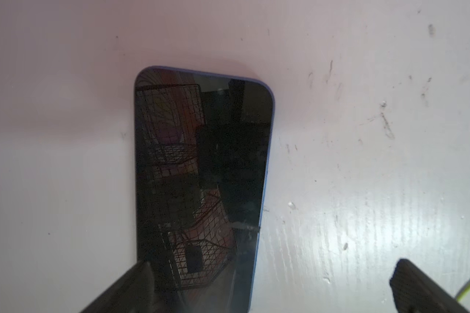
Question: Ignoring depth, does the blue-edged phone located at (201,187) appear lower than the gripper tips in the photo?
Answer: No.

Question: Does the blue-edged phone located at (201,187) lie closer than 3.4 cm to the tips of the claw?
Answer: No.

